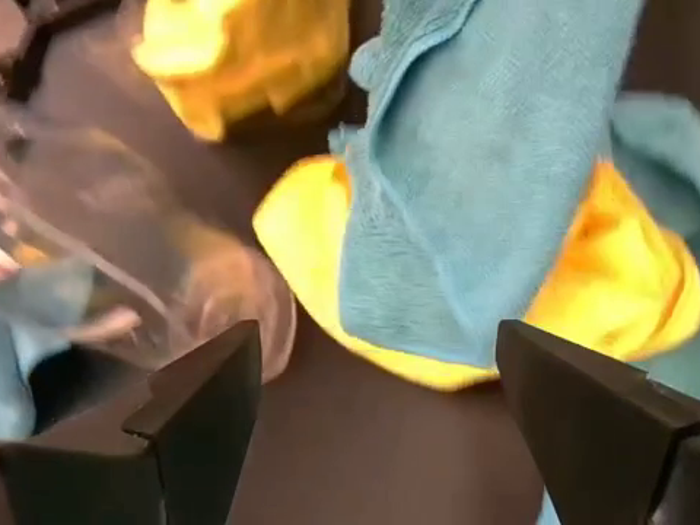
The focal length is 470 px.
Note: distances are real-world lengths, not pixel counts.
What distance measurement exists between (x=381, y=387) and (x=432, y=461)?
0.045 metres

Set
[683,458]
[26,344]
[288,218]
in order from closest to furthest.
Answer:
[683,458] → [288,218] → [26,344]

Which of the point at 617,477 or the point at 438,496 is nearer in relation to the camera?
the point at 617,477

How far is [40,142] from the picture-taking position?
0.168 m

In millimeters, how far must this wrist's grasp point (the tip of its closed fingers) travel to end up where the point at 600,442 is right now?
49

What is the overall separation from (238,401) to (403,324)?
0.121 m

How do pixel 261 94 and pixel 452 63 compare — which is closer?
pixel 452 63

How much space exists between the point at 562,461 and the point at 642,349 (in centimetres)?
12.0

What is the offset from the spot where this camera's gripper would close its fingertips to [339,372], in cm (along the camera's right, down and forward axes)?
(-1.4, 4.1, 15.4)

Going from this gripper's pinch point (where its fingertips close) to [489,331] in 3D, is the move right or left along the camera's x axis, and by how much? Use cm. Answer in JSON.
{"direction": "right", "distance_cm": 4.2}

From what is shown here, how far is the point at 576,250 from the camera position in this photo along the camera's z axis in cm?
17.9

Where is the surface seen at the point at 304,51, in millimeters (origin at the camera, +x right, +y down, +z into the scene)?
(-31, -140, 315)

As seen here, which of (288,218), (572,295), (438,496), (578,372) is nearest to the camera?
(578,372)

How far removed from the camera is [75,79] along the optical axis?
53.1 cm

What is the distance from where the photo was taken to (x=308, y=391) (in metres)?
0.265

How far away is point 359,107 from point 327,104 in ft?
0.087

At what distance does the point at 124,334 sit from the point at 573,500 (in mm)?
169

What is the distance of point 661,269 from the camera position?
0.561 feet

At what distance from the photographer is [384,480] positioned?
23.0 centimetres

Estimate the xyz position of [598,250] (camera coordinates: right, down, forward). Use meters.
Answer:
(0.091, -0.005, 0.175)

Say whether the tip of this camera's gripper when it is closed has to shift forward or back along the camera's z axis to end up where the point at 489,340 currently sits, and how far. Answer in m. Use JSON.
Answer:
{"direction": "forward", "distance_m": 0.061}

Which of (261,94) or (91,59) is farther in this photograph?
(91,59)

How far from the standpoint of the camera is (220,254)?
24.5 cm

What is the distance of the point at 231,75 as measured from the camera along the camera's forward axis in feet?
1.016

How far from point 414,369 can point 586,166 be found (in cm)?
11.3

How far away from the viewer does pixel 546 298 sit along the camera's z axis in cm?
17.6

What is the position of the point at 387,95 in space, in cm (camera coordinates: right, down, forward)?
(1.4, -6.3, 18.0)
